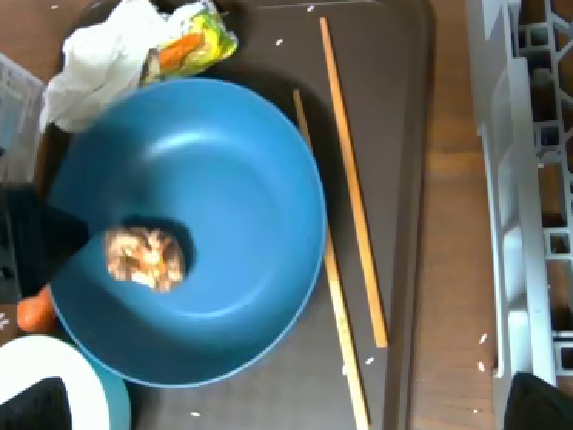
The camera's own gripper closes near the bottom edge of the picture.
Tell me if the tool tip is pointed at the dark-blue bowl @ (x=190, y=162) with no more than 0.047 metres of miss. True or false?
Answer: false
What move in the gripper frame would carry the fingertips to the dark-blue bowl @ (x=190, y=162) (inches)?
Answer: 3.1 inches to the left, then 1.4 inches down, then 11.6 inches forward
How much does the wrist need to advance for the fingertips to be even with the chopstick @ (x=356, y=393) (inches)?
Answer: 7.1 inches
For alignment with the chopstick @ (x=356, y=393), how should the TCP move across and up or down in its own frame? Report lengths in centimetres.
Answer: 4.0 centimetres to the right, then 15.6 centimetres down
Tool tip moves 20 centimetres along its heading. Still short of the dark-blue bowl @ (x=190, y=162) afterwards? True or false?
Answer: true
